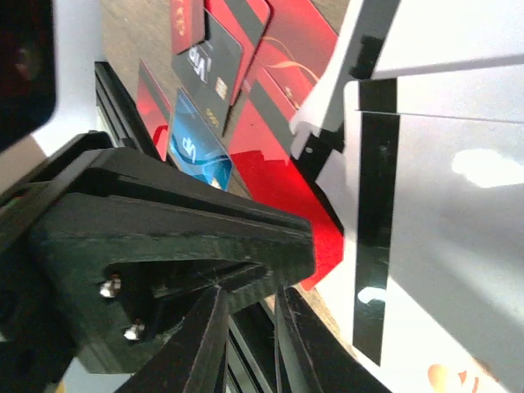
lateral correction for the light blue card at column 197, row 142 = Left.
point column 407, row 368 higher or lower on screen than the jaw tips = Lower.
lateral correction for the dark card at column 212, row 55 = Left.
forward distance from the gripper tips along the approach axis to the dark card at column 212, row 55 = 124 millimeters.
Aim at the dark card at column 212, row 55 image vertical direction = Up.
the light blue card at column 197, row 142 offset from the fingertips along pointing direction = 139 millimeters.
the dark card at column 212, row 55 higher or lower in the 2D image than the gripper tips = Higher.
